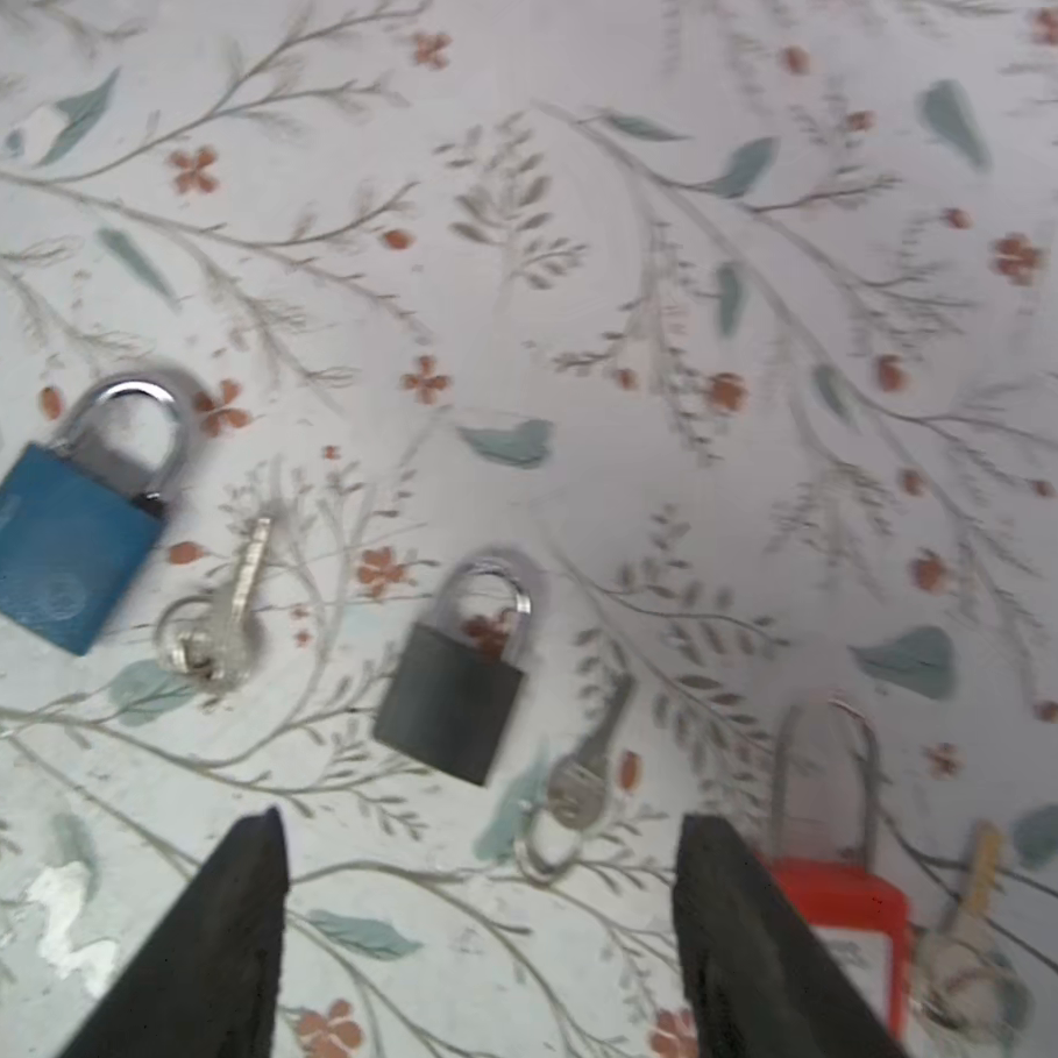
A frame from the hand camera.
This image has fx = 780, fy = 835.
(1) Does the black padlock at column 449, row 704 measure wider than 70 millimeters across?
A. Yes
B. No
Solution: B
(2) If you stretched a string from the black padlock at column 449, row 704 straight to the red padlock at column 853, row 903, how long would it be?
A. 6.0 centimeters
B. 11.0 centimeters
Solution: B
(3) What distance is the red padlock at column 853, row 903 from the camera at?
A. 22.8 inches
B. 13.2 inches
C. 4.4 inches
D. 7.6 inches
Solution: D
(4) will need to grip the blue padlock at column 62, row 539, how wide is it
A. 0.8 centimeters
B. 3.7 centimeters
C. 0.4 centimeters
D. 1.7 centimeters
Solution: B
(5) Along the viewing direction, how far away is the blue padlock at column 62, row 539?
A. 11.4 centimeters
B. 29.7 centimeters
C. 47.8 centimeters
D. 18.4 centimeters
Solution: D
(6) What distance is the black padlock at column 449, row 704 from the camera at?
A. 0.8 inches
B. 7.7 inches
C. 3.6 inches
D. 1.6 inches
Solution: B
